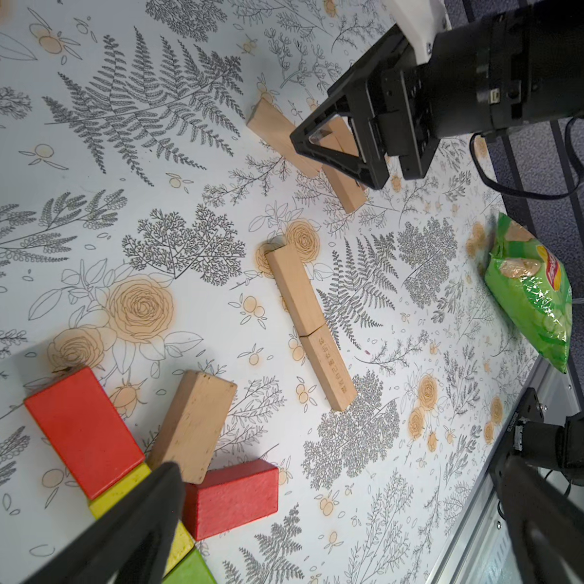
Of the green block near (193, 562) and the red block near (74, 412), the lower depth value goes to the red block.
In the real world, the longest dimension of the red block near (74, 412) is about 2.3 inches.
